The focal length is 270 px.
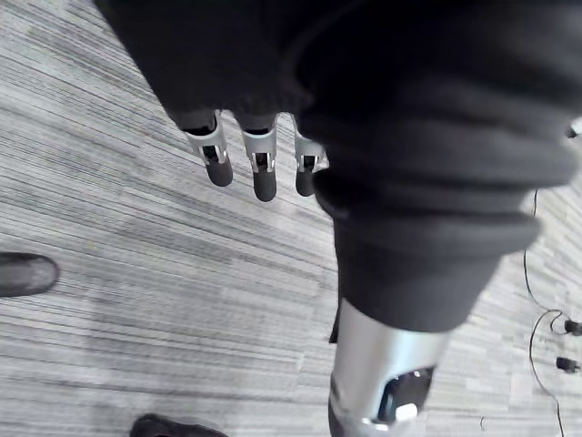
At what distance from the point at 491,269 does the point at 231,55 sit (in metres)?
0.087

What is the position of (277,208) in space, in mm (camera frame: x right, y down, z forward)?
(-48, -46, 632)

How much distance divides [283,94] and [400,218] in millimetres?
49

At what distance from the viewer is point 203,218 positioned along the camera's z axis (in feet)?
1.862

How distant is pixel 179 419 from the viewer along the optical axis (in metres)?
0.531

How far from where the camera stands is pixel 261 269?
0.612 metres

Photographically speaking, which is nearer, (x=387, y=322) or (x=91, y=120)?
(x=387, y=322)

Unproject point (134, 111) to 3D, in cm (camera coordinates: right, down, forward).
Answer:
(-31.7, -22.4, 53.1)

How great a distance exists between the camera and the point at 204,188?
0.570 m

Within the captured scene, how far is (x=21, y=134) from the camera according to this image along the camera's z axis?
0.465m

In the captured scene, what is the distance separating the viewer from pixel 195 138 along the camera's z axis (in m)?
0.139

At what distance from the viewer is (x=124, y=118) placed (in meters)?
0.524

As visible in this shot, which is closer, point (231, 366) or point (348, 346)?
point (348, 346)

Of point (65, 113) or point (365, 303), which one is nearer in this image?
point (365, 303)

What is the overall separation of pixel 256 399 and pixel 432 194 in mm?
665

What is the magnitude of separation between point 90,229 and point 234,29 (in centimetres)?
55.9

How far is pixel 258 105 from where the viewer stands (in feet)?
0.290

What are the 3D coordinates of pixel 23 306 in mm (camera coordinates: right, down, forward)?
(-455, 129, 452)

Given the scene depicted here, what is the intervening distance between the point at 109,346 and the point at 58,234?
0.709 feet

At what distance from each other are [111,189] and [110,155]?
0.065m

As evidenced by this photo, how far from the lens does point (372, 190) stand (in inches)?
2.61
